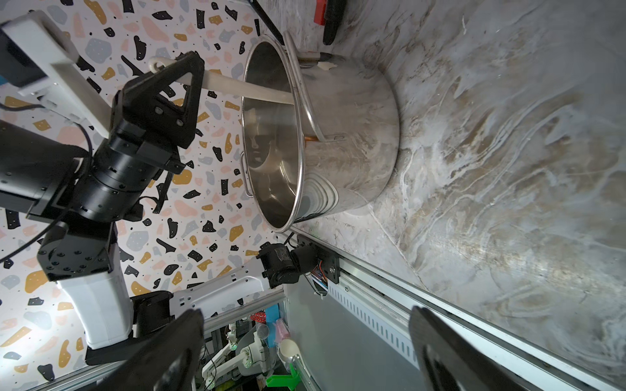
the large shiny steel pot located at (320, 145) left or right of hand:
right
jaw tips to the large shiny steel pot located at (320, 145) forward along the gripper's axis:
0.181 metres
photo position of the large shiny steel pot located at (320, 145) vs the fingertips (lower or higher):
higher
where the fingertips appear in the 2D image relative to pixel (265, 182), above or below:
below
